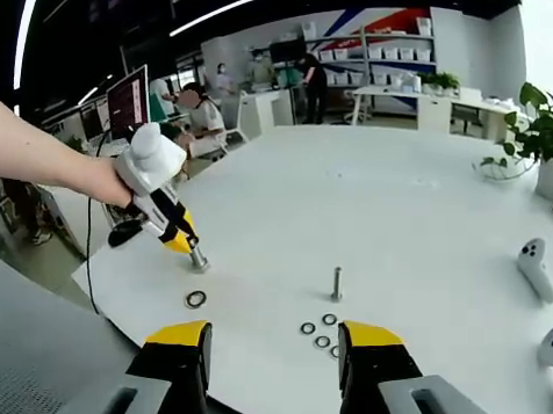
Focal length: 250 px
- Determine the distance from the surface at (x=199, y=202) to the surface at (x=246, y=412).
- Close to 53.8 cm.
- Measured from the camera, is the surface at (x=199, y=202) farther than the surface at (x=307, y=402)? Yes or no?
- yes
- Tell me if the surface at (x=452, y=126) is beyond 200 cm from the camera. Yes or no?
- yes
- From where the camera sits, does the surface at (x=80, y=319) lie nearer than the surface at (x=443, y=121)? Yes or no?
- yes
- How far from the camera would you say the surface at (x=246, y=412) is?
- Roughly 19.1 cm from the viewpoint.
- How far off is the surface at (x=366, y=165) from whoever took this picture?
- That's 69.2 cm.
